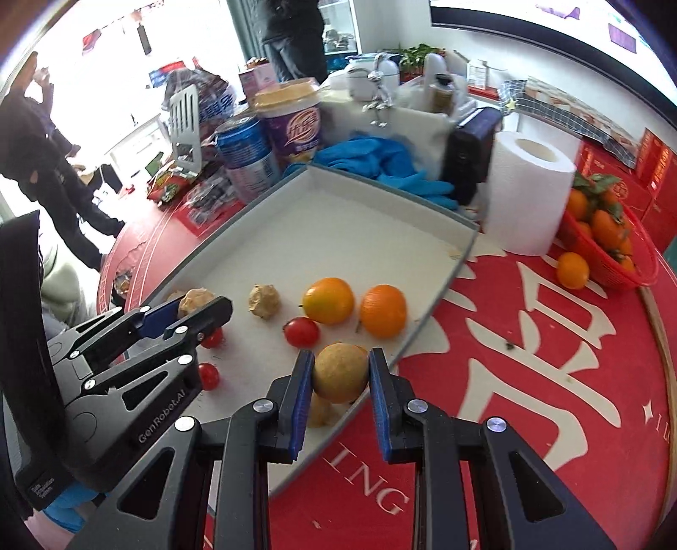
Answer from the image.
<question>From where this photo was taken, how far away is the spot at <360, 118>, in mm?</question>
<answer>around 251 mm</answer>
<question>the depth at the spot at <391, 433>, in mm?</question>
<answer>around 70 mm</answer>
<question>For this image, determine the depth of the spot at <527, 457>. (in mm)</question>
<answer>around 48 mm</answer>
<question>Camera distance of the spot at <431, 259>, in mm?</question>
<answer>around 222 mm</answer>
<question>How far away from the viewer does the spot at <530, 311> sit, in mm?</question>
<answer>around 179 mm</answer>
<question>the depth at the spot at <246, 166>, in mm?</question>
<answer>around 263 mm</answer>
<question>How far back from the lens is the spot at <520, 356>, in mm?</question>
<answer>around 160 mm</answer>
